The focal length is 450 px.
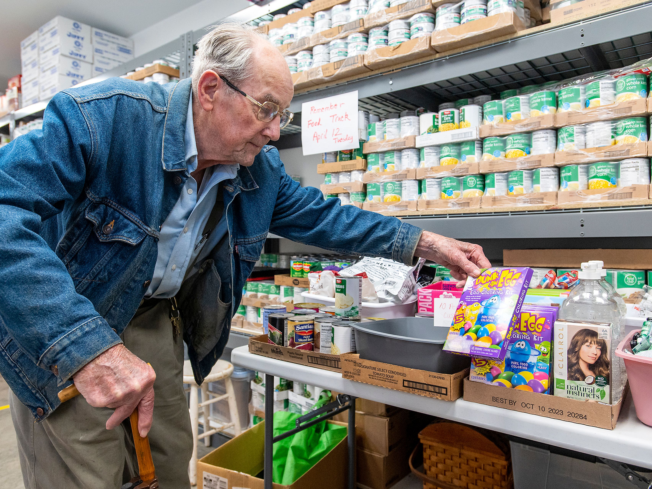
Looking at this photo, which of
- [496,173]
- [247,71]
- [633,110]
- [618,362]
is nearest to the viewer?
[618,362]

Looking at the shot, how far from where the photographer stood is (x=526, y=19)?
5.30 ft

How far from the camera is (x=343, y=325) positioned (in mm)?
1159

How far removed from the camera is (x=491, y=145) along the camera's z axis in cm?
159

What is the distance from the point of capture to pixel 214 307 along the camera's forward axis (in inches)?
50.6

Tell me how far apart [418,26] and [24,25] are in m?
3.93

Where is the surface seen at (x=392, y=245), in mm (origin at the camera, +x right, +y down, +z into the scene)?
(195, 4, 1320)

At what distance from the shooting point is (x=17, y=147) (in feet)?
2.57

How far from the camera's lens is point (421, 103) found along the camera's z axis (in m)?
2.10

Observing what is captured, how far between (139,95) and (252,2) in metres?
1.65

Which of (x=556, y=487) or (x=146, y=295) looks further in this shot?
(x=556, y=487)

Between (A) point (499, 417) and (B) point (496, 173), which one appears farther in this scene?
(B) point (496, 173)

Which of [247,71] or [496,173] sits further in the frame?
[496,173]

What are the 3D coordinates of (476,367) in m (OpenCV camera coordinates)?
(0.29, 0.24, 0.88)

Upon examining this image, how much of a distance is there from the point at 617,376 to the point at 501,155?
0.97 m

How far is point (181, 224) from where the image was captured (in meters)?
1.09

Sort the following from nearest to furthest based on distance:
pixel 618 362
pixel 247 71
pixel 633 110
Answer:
pixel 618 362 < pixel 247 71 < pixel 633 110

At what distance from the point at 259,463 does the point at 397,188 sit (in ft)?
4.18

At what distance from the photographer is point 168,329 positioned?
4.24ft

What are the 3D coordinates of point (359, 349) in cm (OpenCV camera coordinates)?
(8, 25, 106)

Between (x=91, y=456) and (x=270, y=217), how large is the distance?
751 millimetres

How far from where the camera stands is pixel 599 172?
1.40 m

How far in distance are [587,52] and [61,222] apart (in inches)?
67.0
